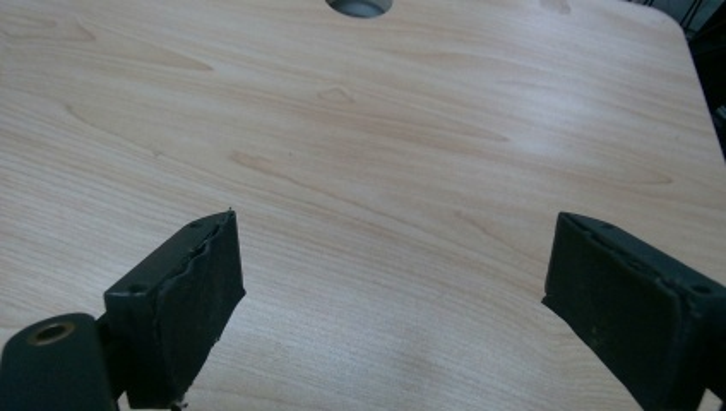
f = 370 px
Query: the depth at the point at 555,175 (inches)? Answer in a sentence.
Result: Looking through the camera, the point at 555,175 is about 8.2 in away.
Query: the depth at the point at 98,194 (inches)? Answer in a sentence.
Result: Looking through the camera, the point at 98,194 is about 6.7 in away.
Query: the depth at the point at 122,74 (inches)? Answer in a sentence.
Result: Looking through the camera, the point at 122,74 is about 8.1 in away.
Query: the depth at the point at 257,216 (inches)? Answer in a sentence.
Result: Looking through the camera, the point at 257,216 is about 6.9 in away.
Query: the depth at the point at 713,165 (inches)? Answer in a sentence.
Result: Looking through the camera, the point at 713,165 is about 8.9 in away.
